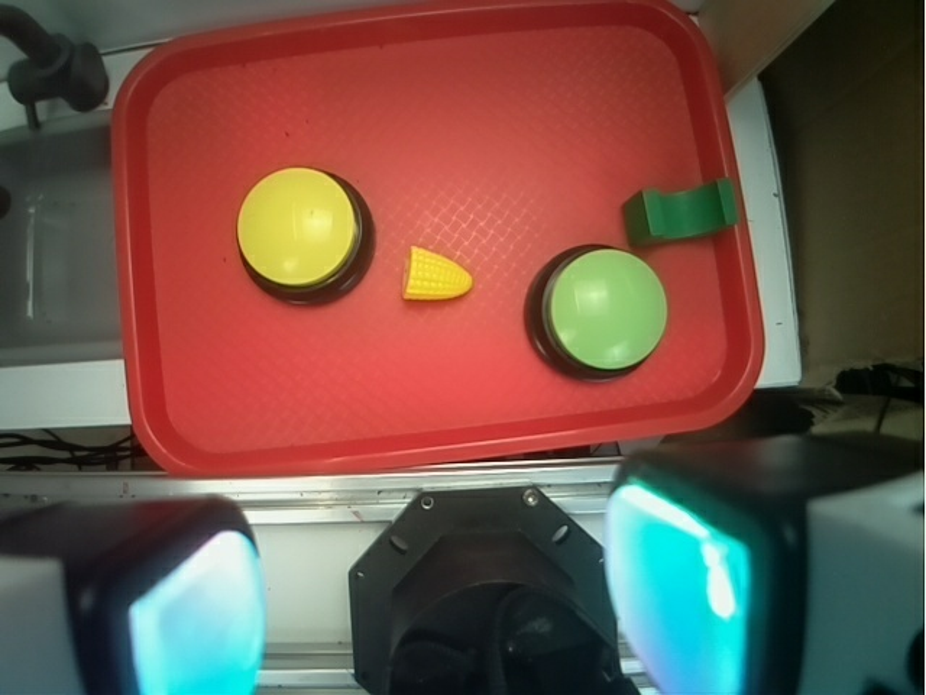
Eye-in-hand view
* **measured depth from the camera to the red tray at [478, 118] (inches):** 12
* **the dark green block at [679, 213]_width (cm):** 3
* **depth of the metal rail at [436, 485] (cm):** 28
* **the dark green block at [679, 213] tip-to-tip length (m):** 0.07
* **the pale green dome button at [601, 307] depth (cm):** 27
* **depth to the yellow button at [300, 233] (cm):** 27
